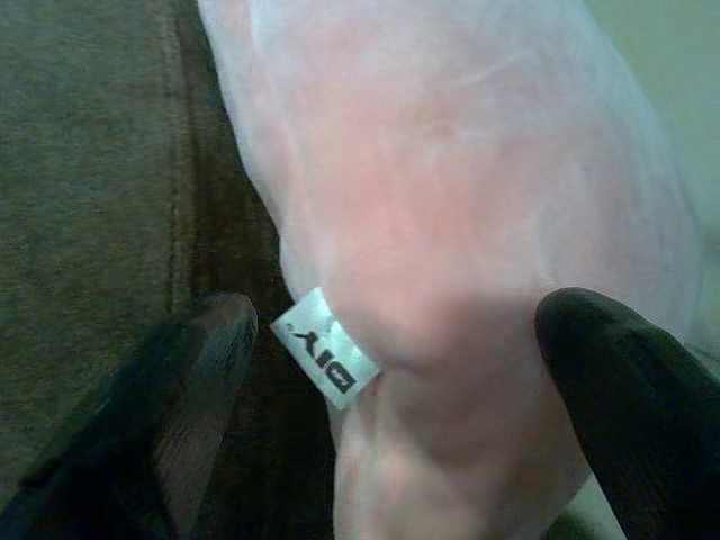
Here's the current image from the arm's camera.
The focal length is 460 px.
Q1. Where in the image do you see a small white label, and how far from the camera (in m)?
A1. column 325, row 361, 0.11 metres

